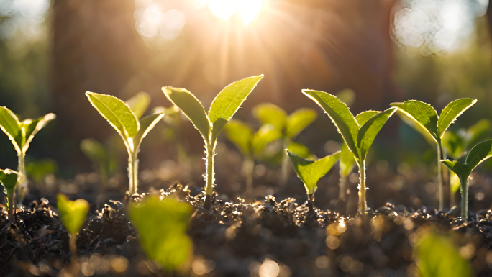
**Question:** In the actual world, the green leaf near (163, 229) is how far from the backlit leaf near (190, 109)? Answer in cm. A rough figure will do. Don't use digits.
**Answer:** seven centimetres

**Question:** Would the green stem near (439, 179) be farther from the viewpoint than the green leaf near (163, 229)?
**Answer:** yes

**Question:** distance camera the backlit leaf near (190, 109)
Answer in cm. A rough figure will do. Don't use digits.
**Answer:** sixteen centimetres

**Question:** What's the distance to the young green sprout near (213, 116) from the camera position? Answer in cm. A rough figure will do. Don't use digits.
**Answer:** seventeen centimetres

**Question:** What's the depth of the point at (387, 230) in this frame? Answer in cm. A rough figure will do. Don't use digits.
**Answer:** fourteen centimetres

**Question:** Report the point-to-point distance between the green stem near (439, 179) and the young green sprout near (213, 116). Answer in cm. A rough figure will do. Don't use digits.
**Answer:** eleven centimetres

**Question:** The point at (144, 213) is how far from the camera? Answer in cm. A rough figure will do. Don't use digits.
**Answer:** ten centimetres

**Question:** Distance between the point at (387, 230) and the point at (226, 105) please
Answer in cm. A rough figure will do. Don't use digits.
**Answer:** eight centimetres

